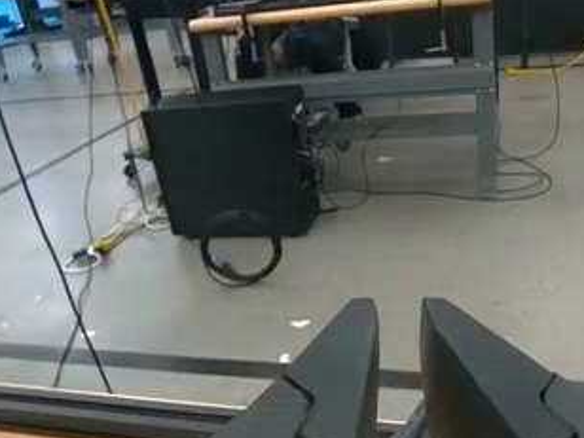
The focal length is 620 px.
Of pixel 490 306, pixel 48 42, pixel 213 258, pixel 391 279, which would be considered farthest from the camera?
pixel 48 42

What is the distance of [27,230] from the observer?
3.059 meters

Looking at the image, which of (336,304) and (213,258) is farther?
(213,258)

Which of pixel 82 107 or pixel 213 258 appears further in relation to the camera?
pixel 82 107

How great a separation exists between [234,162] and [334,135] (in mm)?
716

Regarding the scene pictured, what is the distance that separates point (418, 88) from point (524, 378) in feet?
8.609

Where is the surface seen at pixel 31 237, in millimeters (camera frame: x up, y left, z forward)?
(-87, 1189, 2957)

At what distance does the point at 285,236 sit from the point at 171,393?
0.915m

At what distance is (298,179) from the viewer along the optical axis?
2.384 meters

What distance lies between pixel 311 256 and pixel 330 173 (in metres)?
0.855

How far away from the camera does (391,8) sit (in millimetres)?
2333

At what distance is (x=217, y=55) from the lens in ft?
9.852

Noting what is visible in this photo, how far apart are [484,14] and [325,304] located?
4.276 ft

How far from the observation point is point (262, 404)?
2.72 inches

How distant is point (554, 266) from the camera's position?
6.748 feet

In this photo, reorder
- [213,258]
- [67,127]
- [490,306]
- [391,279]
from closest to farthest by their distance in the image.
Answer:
[490,306] < [391,279] < [213,258] < [67,127]

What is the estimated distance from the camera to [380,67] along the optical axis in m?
2.956

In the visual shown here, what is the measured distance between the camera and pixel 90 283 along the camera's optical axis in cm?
245.1

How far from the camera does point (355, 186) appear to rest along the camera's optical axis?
2.947 metres

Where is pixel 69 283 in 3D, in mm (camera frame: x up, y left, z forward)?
(-249, 853, 2474)

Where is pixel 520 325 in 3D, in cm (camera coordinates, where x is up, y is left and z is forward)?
(-32.0, -68.9, 180.5)

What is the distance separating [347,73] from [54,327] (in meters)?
1.540
